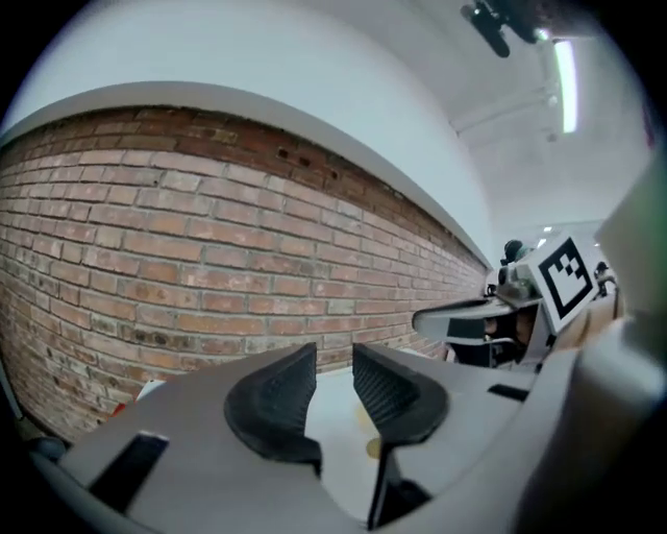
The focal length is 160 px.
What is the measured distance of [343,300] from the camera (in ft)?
1.787

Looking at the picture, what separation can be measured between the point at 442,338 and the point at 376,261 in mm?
512

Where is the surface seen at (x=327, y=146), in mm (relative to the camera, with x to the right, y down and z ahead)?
(-17, -406, 456)

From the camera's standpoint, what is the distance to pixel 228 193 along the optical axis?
1.191 feet

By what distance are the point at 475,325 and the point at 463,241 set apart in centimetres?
145.7

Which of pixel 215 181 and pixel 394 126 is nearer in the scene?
pixel 215 181

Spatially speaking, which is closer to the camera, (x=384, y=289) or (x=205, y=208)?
(x=205, y=208)

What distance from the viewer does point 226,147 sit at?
0.347m

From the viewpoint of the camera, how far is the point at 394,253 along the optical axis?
692 millimetres

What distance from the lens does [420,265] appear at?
32.05 inches

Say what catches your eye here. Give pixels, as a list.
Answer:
- brick wall (157, 260)

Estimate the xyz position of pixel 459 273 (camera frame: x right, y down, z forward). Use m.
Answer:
(1.132, 0.062, 1.191)

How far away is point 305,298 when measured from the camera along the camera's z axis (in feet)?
1.555

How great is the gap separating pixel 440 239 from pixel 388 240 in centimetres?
59.1

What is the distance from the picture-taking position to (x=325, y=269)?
1.677ft

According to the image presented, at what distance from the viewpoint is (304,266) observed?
18.70 inches

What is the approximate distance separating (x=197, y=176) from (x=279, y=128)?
1.032ft

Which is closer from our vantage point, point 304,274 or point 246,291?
point 246,291
